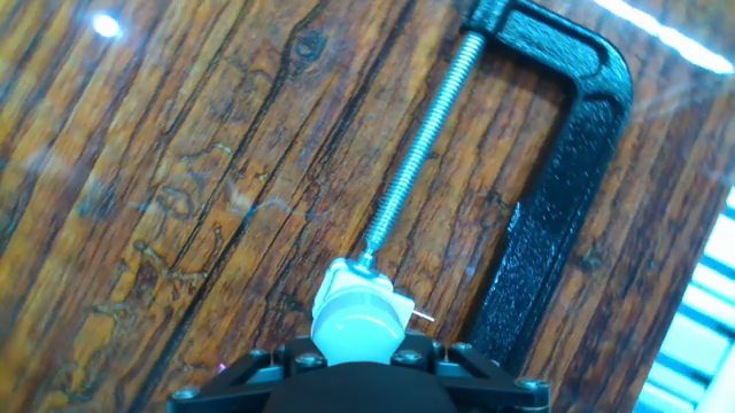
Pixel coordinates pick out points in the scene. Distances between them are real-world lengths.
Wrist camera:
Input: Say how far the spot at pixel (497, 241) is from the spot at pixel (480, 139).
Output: 7.3 centimetres
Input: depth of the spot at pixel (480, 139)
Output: 36.6 centimetres
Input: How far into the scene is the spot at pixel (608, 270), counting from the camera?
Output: 37.2 centimetres
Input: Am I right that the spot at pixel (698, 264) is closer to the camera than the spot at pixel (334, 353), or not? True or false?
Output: False
